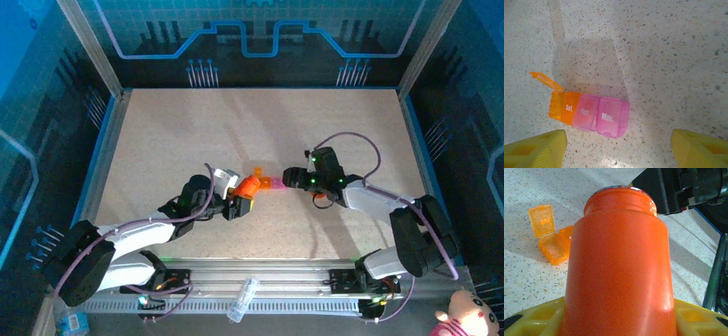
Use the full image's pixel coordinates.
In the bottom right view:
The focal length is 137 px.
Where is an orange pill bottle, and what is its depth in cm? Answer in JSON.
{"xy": [619, 266], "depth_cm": 5.1}
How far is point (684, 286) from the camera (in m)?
0.29
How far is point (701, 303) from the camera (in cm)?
28.4
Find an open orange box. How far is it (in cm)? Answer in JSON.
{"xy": [553, 247], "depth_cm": 17.8}
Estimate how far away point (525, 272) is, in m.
0.17
